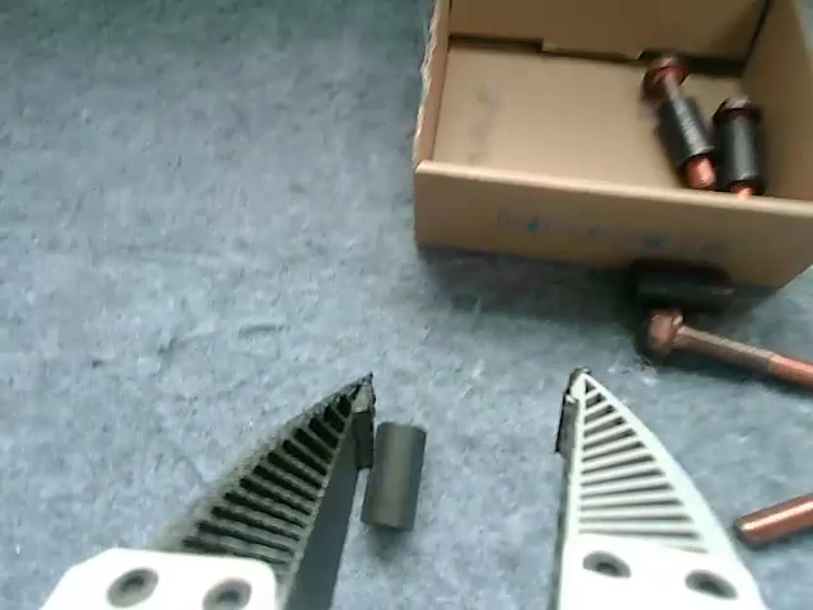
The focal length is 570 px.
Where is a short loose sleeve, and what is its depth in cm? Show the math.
Position in the image: (395, 474)
Endpoints: (386, 529), (402, 425)
Size in pixels = sqrt((402 - 386)^2 + (529 - 425)^2) = 105 px
True size ≈ 3.3 cm
Depth = focal length * true size / size in pixels = 570 * 3.3 / 105 = 17.9 cm
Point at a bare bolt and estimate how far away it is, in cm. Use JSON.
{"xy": [724, 350], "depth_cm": 21.0}
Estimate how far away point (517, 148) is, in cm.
26.8
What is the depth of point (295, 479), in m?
0.10
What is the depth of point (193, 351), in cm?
22.6
